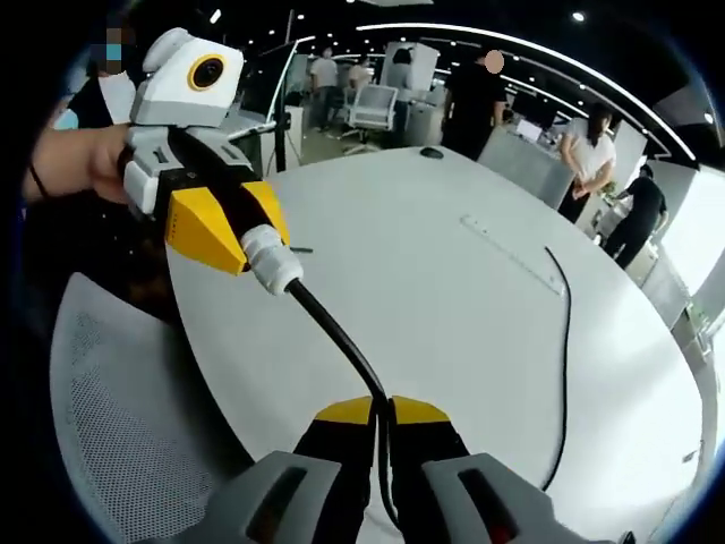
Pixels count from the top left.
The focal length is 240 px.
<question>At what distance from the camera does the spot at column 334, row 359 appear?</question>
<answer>10.6in</answer>
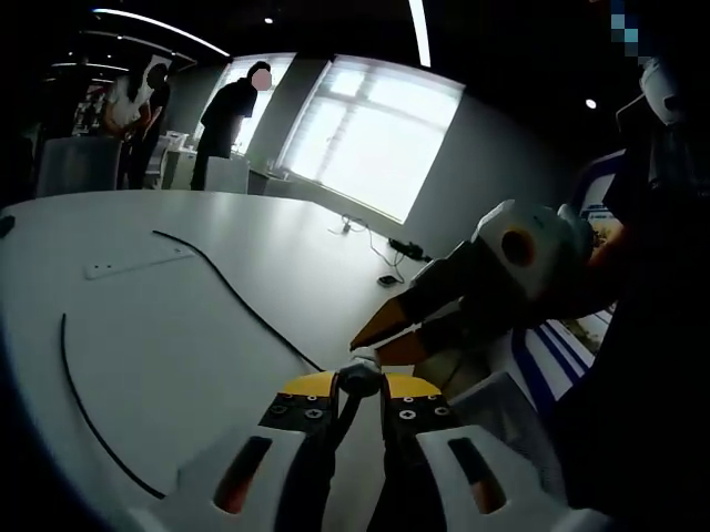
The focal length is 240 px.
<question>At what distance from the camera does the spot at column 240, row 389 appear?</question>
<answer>10.0in</answer>
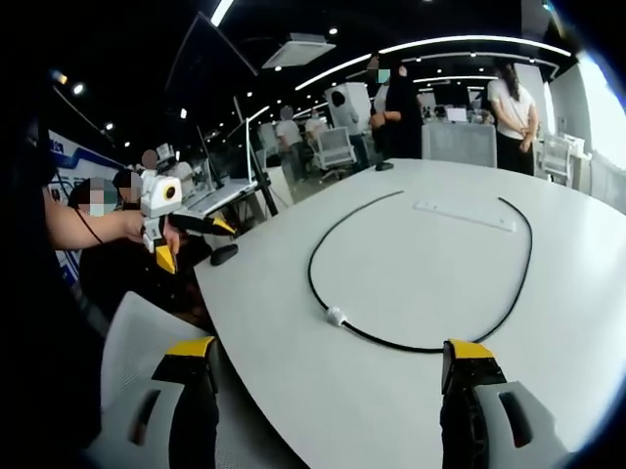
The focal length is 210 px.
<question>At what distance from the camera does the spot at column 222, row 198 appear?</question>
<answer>25.3in</answer>
